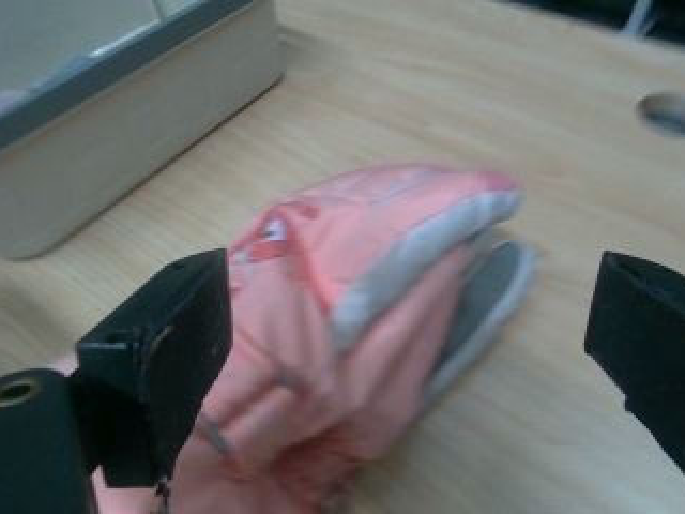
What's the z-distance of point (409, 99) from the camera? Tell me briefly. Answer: 353 millimeters or so.
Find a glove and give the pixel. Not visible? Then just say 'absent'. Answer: (360, 322)
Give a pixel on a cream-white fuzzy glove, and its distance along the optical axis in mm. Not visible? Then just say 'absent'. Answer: absent
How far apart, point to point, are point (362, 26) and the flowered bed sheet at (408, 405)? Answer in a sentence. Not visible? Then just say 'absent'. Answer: absent
